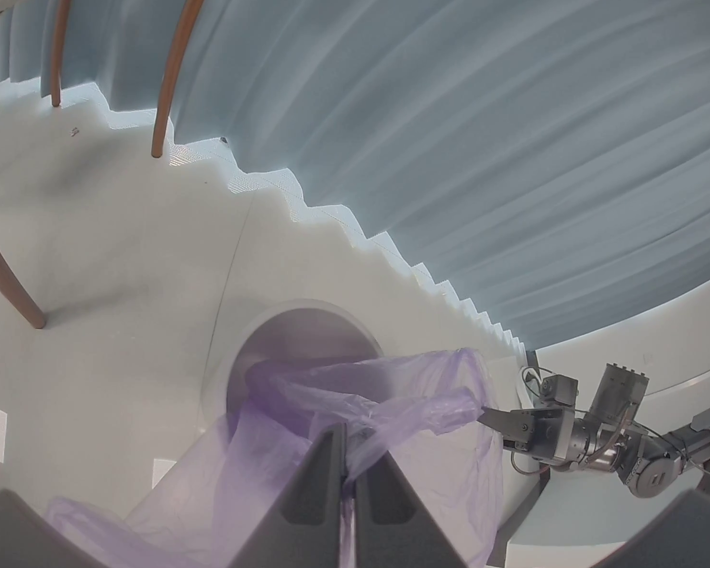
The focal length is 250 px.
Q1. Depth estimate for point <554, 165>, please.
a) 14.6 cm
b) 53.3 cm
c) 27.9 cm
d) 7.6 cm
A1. b) 53.3 cm

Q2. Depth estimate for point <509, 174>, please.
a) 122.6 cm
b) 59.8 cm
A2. b) 59.8 cm

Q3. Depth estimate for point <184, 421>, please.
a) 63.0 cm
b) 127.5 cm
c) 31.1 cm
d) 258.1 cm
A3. c) 31.1 cm

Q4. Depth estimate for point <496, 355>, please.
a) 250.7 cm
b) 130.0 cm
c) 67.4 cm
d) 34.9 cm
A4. b) 130.0 cm

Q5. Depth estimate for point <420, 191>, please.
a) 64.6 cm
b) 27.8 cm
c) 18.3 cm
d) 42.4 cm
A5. a) 64.6 cm

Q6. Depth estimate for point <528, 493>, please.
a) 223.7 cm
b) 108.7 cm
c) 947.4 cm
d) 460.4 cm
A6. b) 108.7 cm

